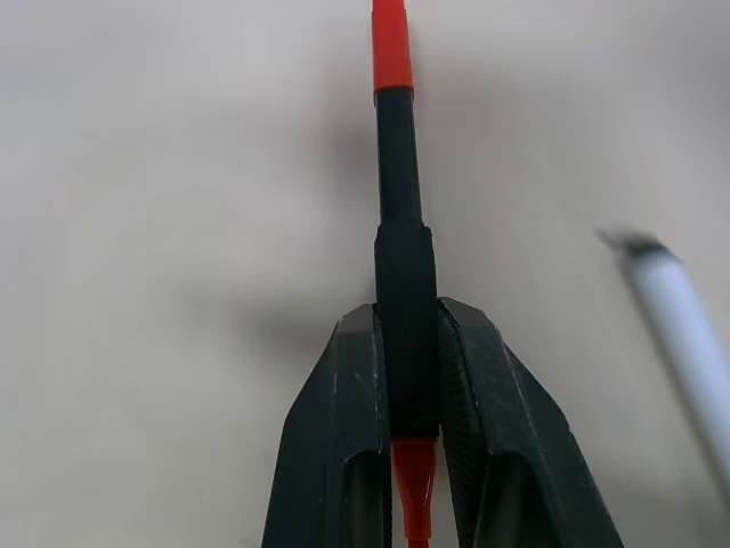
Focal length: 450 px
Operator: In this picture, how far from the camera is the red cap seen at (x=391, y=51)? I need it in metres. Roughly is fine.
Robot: roughly 0.11 metres
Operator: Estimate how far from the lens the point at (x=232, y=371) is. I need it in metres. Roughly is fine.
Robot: roughly 0.10 metres
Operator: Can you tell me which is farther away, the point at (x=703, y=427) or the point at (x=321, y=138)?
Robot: the point at (x=321, y=138)
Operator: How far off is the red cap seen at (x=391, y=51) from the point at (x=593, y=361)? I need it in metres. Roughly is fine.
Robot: roughly 0.09 metres
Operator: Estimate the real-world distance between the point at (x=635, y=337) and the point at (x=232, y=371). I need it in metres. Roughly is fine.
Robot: roughly 0.09 metres
